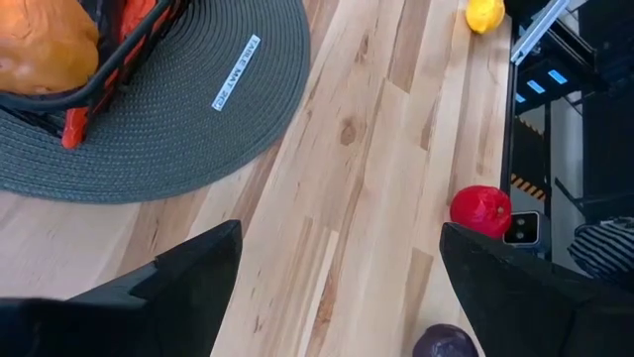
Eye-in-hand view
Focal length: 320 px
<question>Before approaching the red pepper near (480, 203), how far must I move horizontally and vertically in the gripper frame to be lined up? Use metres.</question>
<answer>0.166 metres to the right / 0.087 metres down.</answer>
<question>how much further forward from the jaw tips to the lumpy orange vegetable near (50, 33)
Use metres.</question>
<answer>~0.056 metres.</answer>
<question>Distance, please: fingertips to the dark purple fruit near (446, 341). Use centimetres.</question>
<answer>~24.9 centimetres.</answer>
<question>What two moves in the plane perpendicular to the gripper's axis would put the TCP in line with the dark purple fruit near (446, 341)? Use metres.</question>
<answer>0.107 metres to the right / 0.184 metres down.</answer>
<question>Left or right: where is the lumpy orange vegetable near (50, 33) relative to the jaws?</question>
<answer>Left.</answer>
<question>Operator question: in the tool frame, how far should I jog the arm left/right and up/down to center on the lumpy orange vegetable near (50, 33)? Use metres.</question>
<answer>0.128 metres to the left / 0.069 metres up.</answer>
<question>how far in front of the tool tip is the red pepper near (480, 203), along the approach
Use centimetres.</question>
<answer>~22.5 centimetres.</answer>
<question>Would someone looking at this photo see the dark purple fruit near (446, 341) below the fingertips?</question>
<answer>Yes.</answer>
